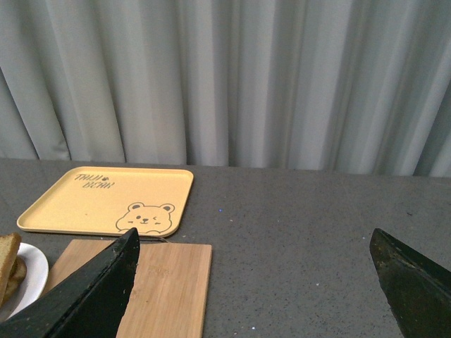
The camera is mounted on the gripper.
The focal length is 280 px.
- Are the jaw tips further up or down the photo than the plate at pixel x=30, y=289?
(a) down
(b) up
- b
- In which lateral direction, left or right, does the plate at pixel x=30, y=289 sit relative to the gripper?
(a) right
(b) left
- b
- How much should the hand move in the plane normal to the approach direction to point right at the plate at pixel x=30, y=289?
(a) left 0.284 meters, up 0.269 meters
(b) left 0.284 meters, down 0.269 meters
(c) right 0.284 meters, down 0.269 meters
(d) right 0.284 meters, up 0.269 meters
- b
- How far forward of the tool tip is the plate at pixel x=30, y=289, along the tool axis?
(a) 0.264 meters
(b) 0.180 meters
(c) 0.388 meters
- b
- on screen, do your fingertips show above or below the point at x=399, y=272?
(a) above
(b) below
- a
